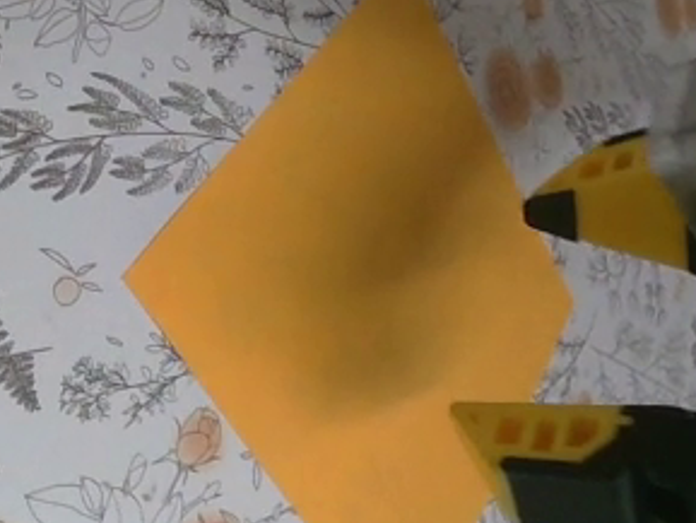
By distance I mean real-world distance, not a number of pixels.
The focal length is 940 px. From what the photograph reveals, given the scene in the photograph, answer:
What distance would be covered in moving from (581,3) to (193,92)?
288 millimetres

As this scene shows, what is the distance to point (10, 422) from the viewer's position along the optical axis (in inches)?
9.28

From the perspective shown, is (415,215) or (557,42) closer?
(415,215)

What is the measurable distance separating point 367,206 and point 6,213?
15.3 cm

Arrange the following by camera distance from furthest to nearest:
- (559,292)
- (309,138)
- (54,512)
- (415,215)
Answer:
(559,292)
(415,215)
(309,138)
(54,512)

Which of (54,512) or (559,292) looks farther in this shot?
(559,292)

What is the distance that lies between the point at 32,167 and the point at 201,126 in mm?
64

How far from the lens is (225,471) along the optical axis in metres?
0.293

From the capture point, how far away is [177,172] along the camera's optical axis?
0.283 m

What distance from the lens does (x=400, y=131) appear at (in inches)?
14.78

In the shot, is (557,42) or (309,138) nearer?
(309,138)

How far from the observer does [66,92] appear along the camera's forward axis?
0.829 feet

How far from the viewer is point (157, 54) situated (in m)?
0.279

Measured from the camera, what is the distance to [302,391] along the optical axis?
1.057ft

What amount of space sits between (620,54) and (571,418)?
1.028ft

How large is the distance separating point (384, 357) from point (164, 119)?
13.1cm

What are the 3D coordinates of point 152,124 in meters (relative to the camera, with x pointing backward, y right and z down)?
(-0.276, -0.059, -0.041)

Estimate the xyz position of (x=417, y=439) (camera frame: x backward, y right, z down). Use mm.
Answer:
(-373, 26, 69)

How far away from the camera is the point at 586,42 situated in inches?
20.03

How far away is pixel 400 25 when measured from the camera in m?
0.379

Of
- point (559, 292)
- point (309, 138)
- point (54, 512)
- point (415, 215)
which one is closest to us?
point (54, 512)

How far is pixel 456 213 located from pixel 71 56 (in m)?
0.195

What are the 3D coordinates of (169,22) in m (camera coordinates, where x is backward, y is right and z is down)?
(-0.283, -0.055, -0.074)
